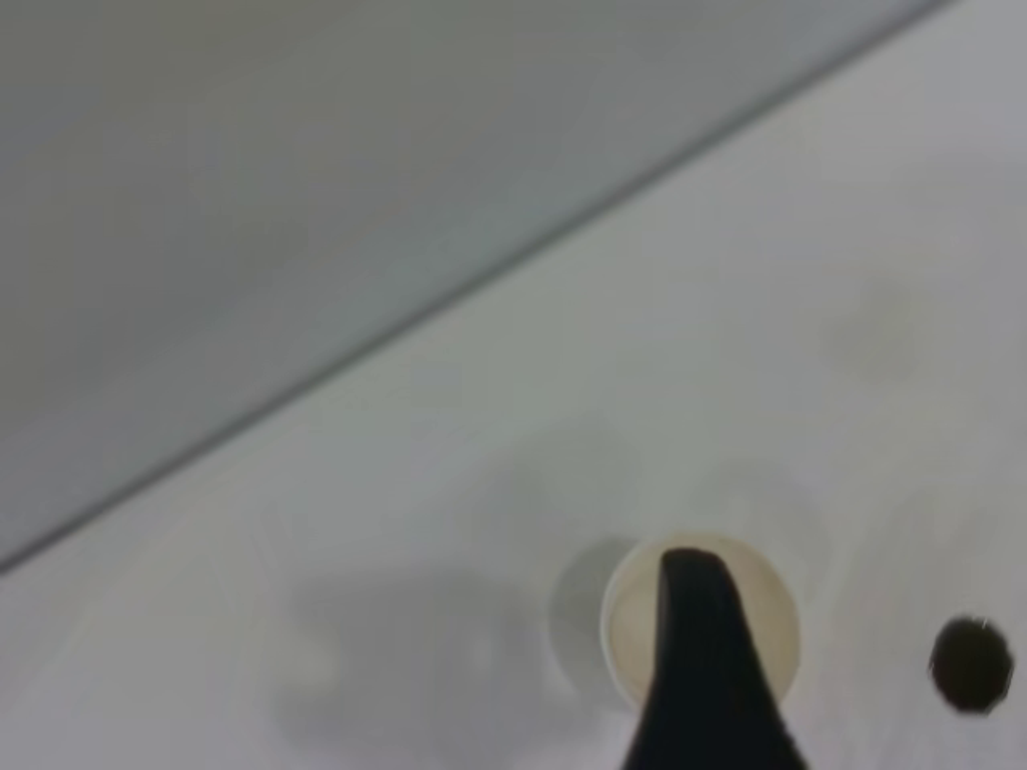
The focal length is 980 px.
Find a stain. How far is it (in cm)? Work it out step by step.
Position in the image: (970, 661)
Opposite edges: (959, 711), (983, 619)
Span in pixels = sqrt((983 - 959)^2 + (711 - 619)^2) = 95 px
Real span: about 5.1 cm
Distance = focal length * real span / span in pixels = 980 * 5.1 / 95 = 52.6 cm
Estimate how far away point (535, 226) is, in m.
0.58
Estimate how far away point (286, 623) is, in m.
0.53
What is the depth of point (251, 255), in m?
0.44
